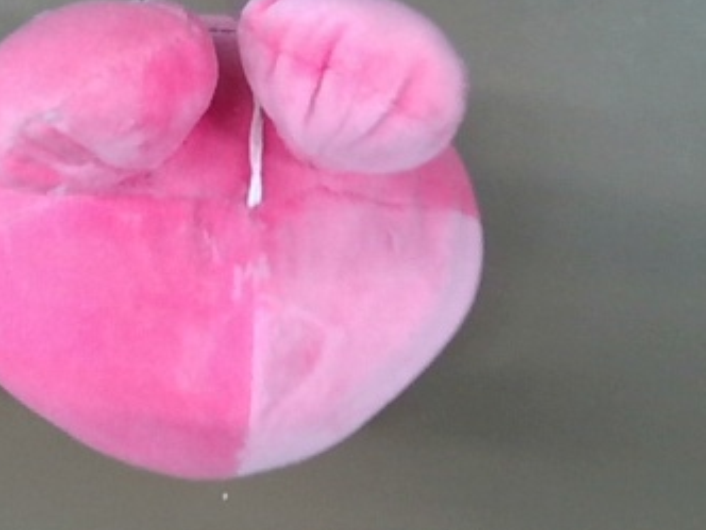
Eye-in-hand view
1. Is the toy seen at column 207, row 277 less than 30 centimetres out from the lens? Write 1 for yes and 0 for no.
1
2. If I'm looking through this camera, how far away is point column 209, row 348? Measure in centimetres.
About 22.3 centimetres
3. Is point column 96, row 143 more remote from the camera than point column 300, row 428? Write 1 for yes and 0 for no.
0
